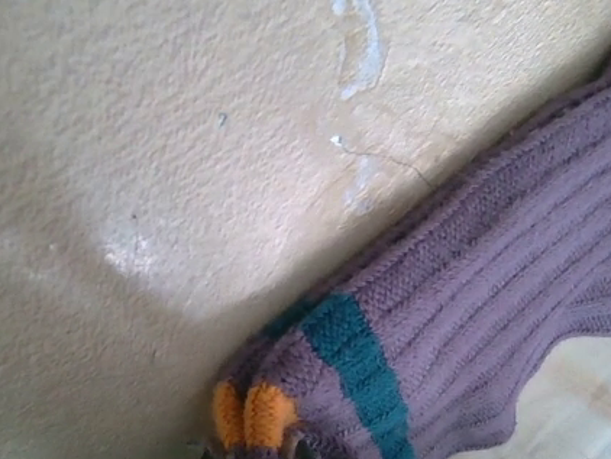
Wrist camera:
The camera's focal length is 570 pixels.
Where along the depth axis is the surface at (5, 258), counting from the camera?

5.7 centimeters.

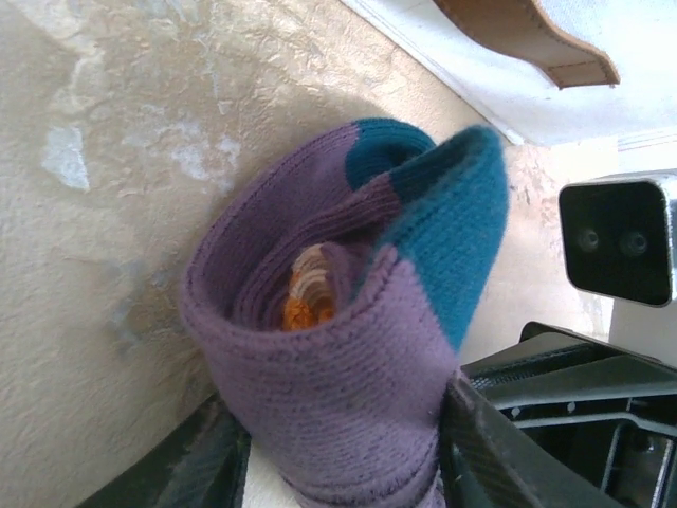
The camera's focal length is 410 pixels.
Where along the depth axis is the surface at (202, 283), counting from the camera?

8.4 centimeters.

